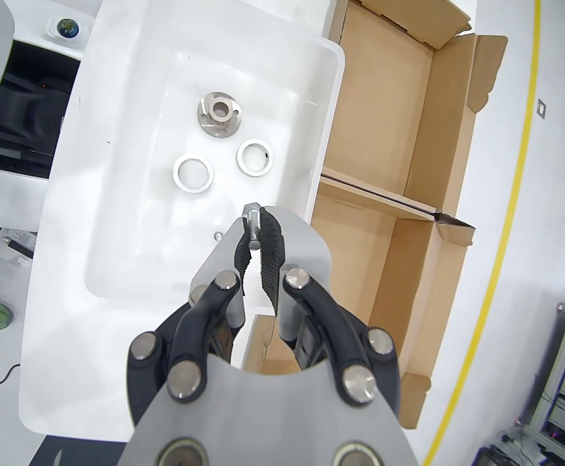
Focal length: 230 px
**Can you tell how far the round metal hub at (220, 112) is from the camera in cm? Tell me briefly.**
It's roughly 28.4 cm from the lens.

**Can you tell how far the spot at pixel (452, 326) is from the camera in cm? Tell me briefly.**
It's roughly 150.8 cm from the lens.

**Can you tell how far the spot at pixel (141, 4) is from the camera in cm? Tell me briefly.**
It's roughly 25.1 cm from the lens.

